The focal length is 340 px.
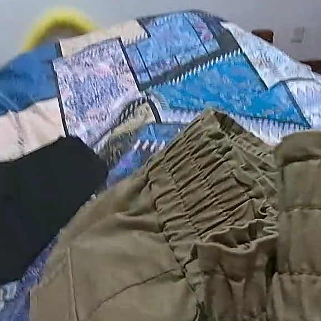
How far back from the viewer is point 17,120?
671 millimetres

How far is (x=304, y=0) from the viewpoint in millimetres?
1671

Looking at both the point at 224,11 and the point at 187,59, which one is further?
the point at 224,11

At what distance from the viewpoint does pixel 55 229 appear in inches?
16.53

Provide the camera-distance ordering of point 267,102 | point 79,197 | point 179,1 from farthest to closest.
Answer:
point 179,1 > point 267,102 > point 79,197

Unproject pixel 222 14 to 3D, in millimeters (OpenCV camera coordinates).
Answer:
(269, -764, 1626)

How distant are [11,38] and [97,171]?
124.6 centimetres

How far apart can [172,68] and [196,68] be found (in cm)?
5.4

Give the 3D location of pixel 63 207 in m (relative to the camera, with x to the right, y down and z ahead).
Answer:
(-0.133, 0.058, 0.449)

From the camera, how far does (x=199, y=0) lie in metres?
1.553

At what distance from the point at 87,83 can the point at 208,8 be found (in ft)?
3.664

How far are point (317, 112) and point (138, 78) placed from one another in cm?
38.9

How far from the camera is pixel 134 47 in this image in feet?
2.549

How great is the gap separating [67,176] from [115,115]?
0.153m

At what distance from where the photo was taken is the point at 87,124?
0.654m

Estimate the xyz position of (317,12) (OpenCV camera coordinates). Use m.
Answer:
(0.849, -0.926, 1.737)

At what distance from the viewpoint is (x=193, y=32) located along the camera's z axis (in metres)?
0.759

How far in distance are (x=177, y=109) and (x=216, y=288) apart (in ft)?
1.372

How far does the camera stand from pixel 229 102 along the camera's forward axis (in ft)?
1.762

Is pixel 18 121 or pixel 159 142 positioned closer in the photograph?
pixel 159 142

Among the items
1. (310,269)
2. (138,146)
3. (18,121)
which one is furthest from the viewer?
(18,121)

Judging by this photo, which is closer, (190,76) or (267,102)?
(267,102)

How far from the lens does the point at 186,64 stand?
2.387 ft
